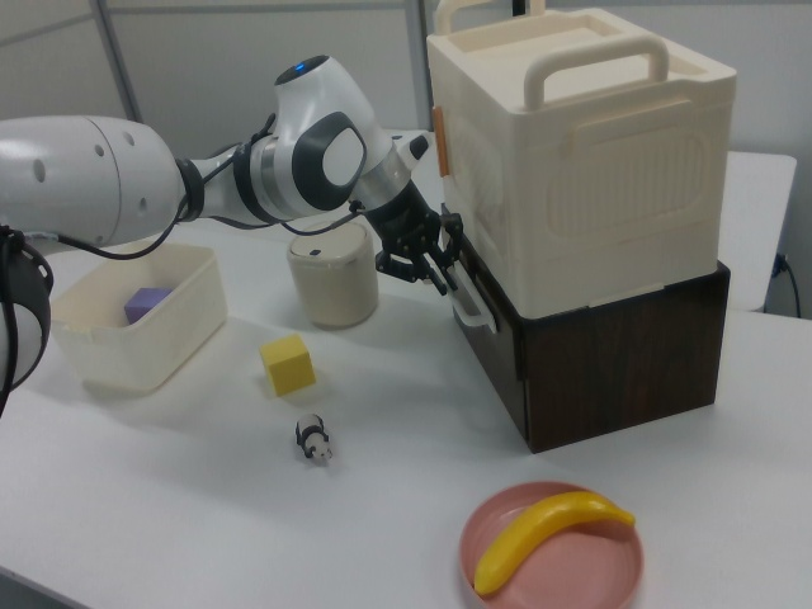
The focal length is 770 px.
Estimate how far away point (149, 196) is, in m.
0.632
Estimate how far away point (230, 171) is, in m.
0.848
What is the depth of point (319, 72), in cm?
82.5
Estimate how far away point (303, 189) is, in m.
0.799
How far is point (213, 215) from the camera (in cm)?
85.4
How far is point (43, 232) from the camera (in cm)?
57.9
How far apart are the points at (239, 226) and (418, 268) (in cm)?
24.1
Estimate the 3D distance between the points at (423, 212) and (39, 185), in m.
0.486
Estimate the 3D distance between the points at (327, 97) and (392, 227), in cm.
18.5
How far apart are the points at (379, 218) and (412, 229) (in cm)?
4.3
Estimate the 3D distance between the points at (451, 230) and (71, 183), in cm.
51.1
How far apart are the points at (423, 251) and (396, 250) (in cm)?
3.5
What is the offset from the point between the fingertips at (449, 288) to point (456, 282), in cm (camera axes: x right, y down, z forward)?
0.8, -0.8, -1.4
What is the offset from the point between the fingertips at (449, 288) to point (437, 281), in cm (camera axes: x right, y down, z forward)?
-1.8, -1.0, -2.1
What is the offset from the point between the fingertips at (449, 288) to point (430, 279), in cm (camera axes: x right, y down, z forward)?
-2.7, -1.1, -2.6
